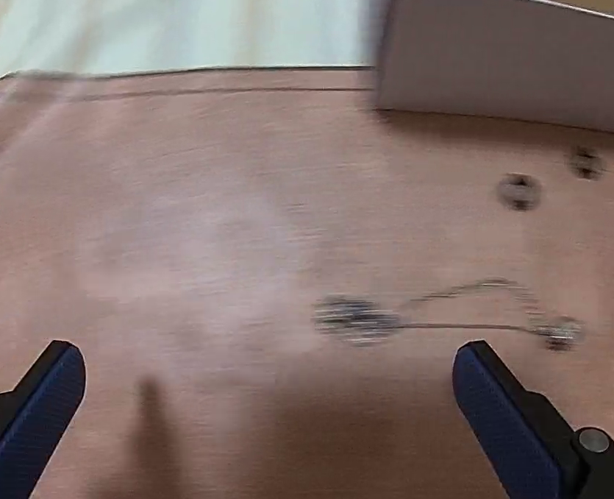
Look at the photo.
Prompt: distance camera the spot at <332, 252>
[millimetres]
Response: 160 millimetres

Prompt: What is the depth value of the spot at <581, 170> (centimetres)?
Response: 16.6 centimetres

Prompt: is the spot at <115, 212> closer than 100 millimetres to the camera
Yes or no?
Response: no

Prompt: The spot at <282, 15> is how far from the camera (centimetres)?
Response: 18.5 centimetres

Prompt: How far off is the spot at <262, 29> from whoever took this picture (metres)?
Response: 0.183 metres

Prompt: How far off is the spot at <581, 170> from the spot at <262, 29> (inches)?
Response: 6.0 inches

